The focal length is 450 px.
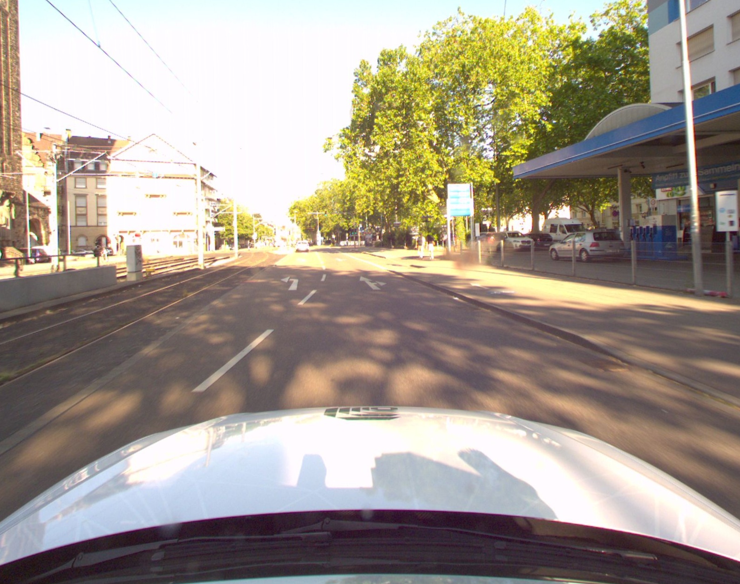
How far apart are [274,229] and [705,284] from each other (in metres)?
61.2

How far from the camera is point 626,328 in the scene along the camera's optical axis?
684 centimetres

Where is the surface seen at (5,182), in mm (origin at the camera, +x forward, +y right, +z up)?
(48697, -41422, 12239)

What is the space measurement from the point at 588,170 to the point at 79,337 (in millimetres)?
23250

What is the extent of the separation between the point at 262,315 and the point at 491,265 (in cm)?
1174

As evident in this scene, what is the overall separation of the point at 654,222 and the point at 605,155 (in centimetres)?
449

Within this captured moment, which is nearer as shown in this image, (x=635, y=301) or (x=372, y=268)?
(x=635, y=301)

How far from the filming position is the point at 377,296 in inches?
455

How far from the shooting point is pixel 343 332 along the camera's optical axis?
23.7 feet

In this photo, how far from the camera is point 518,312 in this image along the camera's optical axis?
8647 millimetres

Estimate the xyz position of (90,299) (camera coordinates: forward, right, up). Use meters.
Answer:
(11.47, -7.20, -0.19)

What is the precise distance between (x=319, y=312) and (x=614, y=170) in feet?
68.0

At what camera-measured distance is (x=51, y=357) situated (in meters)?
5.83

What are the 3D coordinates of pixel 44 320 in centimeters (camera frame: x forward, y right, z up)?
(845, -617, -53)

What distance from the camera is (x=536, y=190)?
4365 centimetres

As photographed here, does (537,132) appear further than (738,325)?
Yes

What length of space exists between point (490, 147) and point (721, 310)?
144 feet

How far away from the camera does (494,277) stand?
14.5 meters

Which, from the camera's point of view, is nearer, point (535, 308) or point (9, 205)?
point (535, 308)

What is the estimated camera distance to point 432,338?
272 inches

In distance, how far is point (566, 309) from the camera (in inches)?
333

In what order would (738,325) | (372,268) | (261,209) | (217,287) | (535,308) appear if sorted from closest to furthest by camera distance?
(738,325) → (535,308) → (217,287) → (372,268) → (261,209)

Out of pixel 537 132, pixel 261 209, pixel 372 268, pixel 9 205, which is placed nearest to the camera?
pixel 372 268
